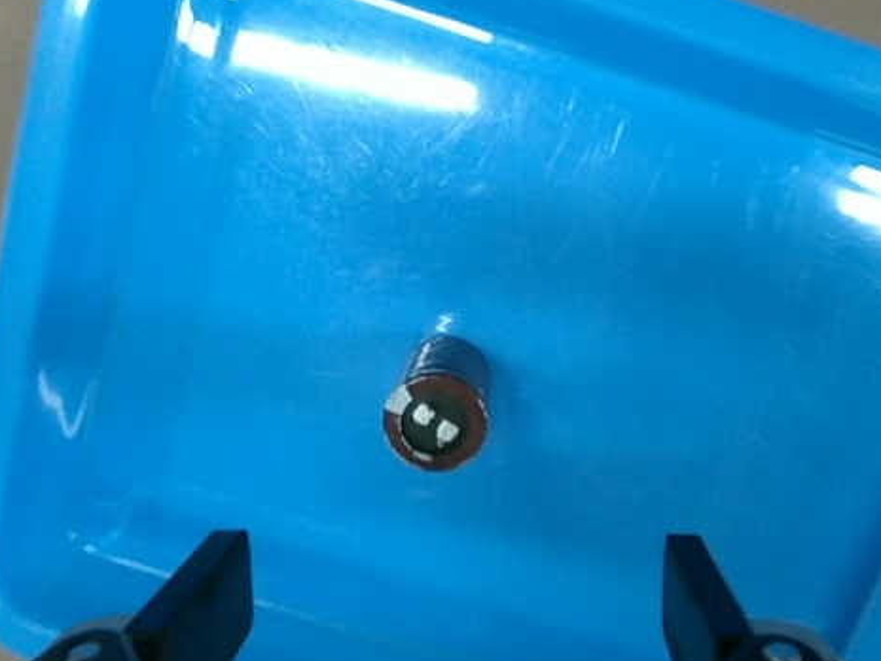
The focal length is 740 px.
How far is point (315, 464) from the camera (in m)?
0.259
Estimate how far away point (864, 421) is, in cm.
25.4
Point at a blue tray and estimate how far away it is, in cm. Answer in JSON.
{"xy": [768, 266], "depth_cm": 24.4}
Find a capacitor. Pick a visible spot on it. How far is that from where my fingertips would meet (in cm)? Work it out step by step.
Where the fingertips would meet: at (456, 579), depth ≈ 16.4 cm
Capacitor: at (434, 415), depth ≈ 21.2 cm
Forward = object depth − fingertip depth = 21.2 − 16.4 = 4.8 cm
Right of the fingertips ≈ -0.9 cm
Down from the fingertips ≈ -2.9 cm
Total distance = √(forward² + right² + down²) = √(4.8² + (-0.9)² + (-2.9)²) = 5.7 cm
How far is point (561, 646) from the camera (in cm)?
27.2
